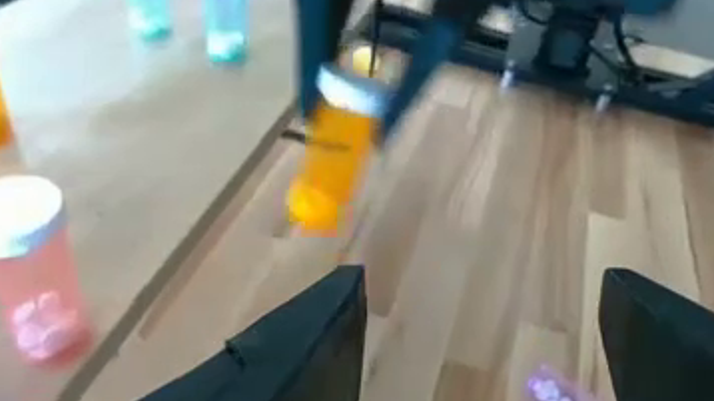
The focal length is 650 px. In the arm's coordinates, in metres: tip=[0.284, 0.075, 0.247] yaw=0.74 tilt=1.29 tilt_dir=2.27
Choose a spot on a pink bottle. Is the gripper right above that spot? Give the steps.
Pink bottle: pixel (8, 214)
Where the gripper would land: below the image
Gap right in the image: about -0.125 m
Gap up in the image: about 0.066 m
Image right, in the arm's axes = (cos(yaw), sin(yaw)) = (cos(0.74), sin(0.74)) = (0.738, 0.674)
Image up, in the arm's axes = (-sin(yaw), cos(yaw)) = (-0.674, 0.738)
Move = gap right * image right + gap up * image up = -0.125 * (0.738, 0.674) + 0.066 * (-0.674, 0.738) = (-0.137, -0.036) m
New position = tip + move = (0.284, 0.075) + (-0.137, -0.036) = (0.147, 0.039) m
Distance to move = sqrt((-0.137)^2 + (-0.036)^2) = 0.142 m
Lined up (within 0.02 m)? 0.142 >= 0.02, so no
